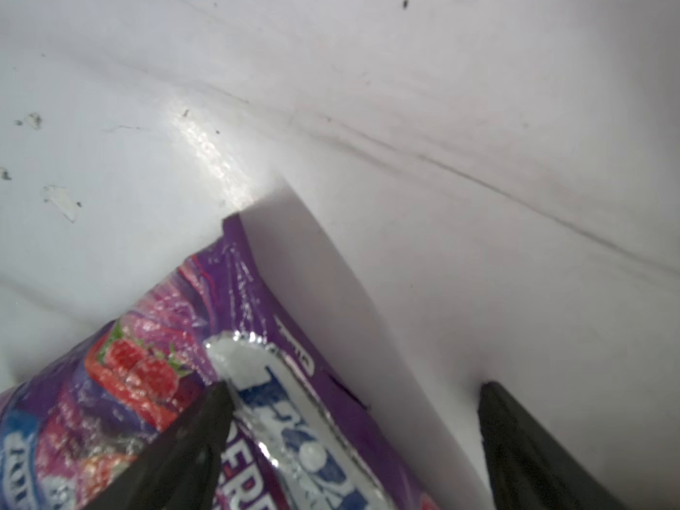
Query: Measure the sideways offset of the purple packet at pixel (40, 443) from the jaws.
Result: Left by 3.6in
